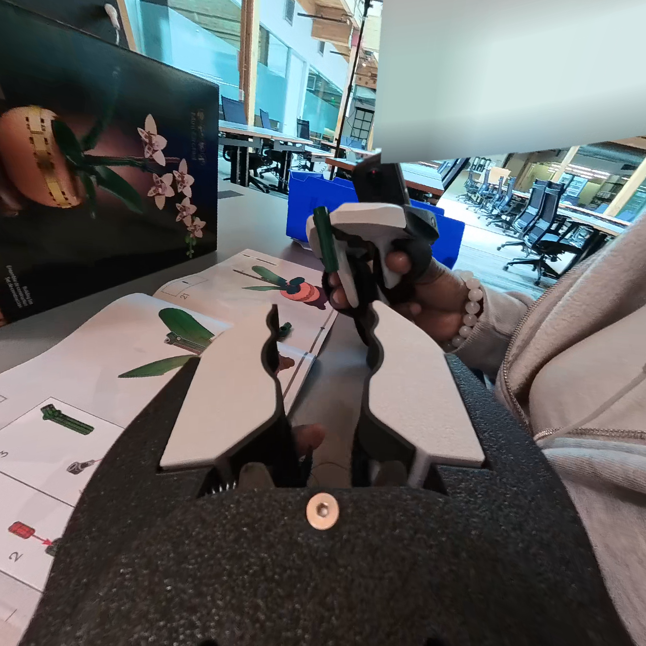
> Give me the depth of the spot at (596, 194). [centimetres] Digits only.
490.3
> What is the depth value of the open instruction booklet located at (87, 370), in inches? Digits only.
7.4
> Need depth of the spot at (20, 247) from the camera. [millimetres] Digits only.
196
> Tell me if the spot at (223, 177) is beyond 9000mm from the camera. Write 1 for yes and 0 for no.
0
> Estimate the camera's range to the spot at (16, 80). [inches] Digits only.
6.5
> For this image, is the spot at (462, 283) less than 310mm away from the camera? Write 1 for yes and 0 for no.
1
